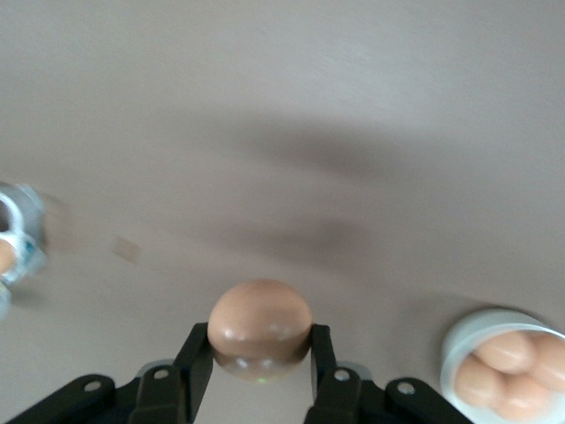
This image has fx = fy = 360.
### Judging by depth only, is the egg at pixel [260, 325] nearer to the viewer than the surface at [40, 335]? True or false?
true

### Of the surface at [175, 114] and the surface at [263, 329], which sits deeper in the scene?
surface at [175, 114]

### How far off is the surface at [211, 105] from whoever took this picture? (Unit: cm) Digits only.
33.5

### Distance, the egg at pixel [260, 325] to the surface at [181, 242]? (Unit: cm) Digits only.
26.3

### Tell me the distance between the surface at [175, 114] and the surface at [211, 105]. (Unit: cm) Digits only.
3.7

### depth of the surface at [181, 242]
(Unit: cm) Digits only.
38.0

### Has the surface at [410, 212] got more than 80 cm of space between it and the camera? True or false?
false

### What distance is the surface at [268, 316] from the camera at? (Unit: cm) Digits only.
13.9

